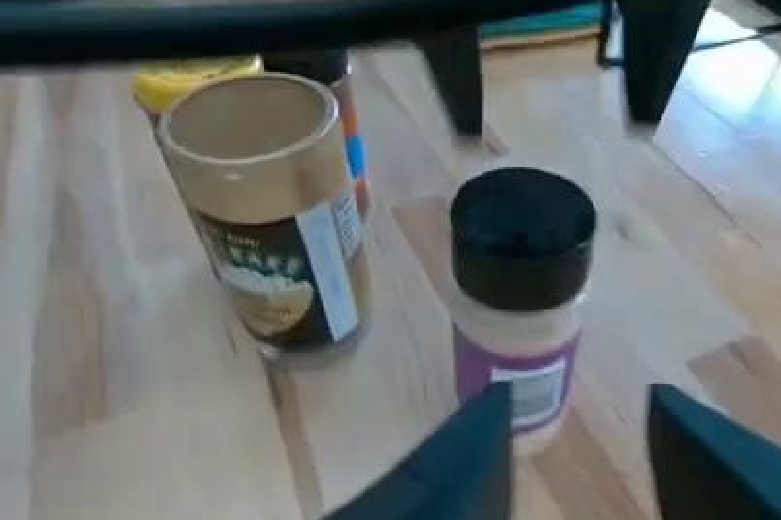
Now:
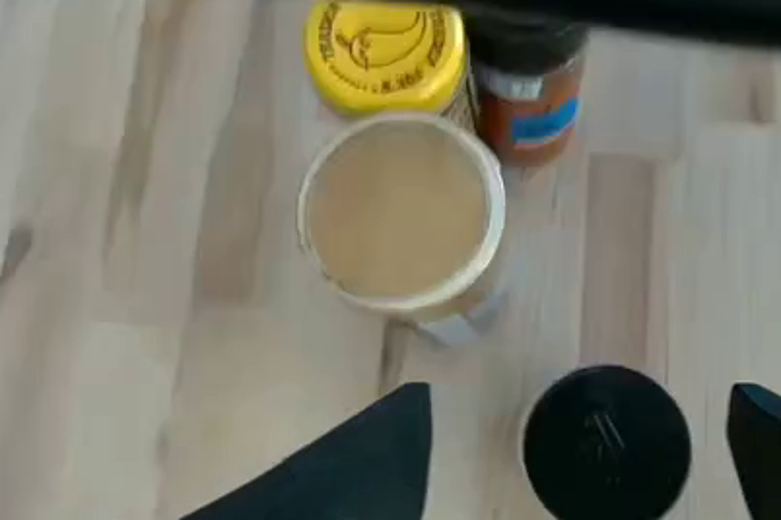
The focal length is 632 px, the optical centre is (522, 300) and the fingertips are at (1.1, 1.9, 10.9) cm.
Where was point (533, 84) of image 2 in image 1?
[324, 95]
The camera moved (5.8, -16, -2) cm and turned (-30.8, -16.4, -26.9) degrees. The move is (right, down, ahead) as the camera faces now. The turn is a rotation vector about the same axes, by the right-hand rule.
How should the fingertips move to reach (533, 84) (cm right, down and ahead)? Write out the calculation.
Same point in image 1: (324, 95)
Lens distortion: small
With the camera's turn undone = (324, 95) rotated by (30.8, 16.4, 26.9) degrees = (728, -456)
Disparity in y = -456 − 84 = -540 px
Pixels from centre = -456 − 300 = -756 px
Depth = (focal length × move down − pixels from centre × move ahead) / disparity = (632 × (-16) − (-756) × (-2)) / (-540) = (-10112 − 1512) / (-540) = -11624 / (-540) = 21.5 cm
Right of the camera = (x − centre x) × depth / focal length = (533 − 522) × 21.5 / 632 = 0.4 cm
Down from the camera = (y − centre y) × depth / focal length = (84 − 300) × 21.5 / 632 = -7.3 cm
Offset = (right, down, depth) − fingertips = (0.4, -7.3, 21.5) − (1.1, 1.9, 10.9) = (-0.7, -9.2, 10.6) cm
Between the fingers? no
